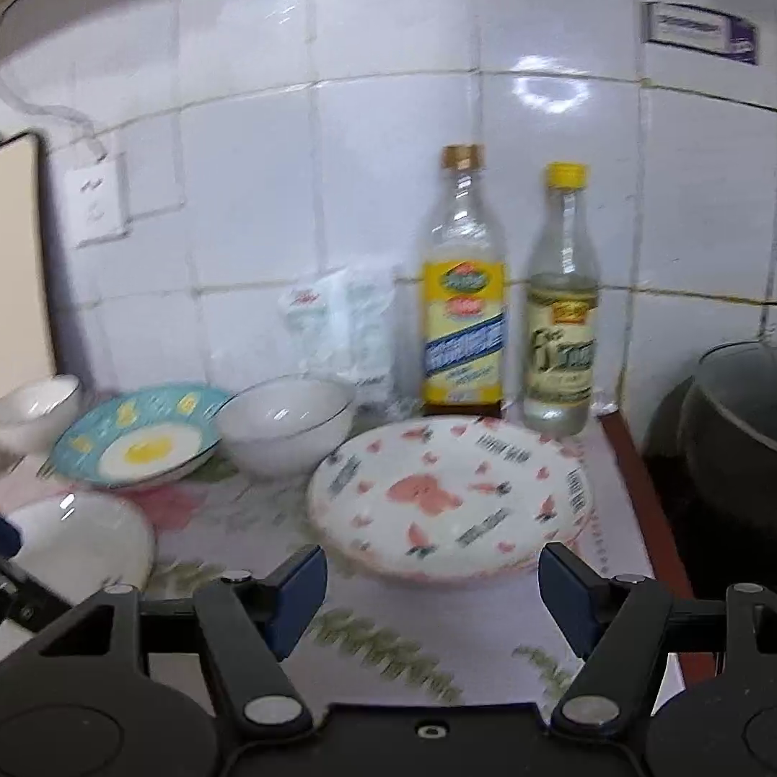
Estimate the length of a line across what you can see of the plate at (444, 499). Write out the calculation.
Actual size ≈ 19.6 cm
Edges: (308, 500), (592, 500)
Size in pixels = 592 − 308 = 284 px
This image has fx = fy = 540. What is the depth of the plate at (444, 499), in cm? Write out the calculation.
Depth = focal length × actual size ÷ size in pixels = 540 × 19.6 ÷ 284 = 37.3 cm
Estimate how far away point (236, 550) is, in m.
0.365
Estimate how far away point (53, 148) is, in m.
0.452
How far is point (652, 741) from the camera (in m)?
0.049
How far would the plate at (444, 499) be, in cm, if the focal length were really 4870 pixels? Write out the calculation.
Depth = focal length × actual size ÷ size in pixels = 4870 × 19.6 ÷ 284 = 336.1 cm
